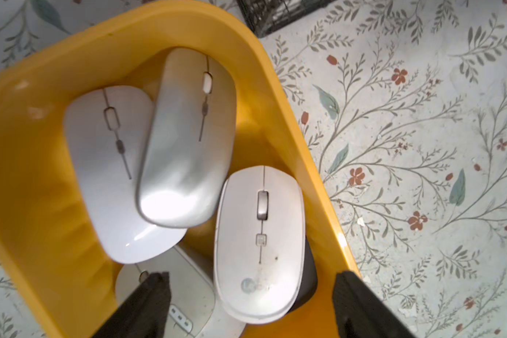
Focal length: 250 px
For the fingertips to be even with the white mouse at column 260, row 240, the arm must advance 0.049 metres.
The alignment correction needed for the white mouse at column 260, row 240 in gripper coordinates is 0.008 metres right and 0.029 metres down.
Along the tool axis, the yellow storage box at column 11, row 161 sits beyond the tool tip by 0.059 metres.
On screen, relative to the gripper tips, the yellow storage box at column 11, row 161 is higher.
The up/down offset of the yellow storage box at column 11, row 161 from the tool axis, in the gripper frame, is 0.017 metres up.
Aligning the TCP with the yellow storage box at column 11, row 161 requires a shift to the left.
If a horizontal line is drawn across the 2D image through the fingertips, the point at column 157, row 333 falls below it.
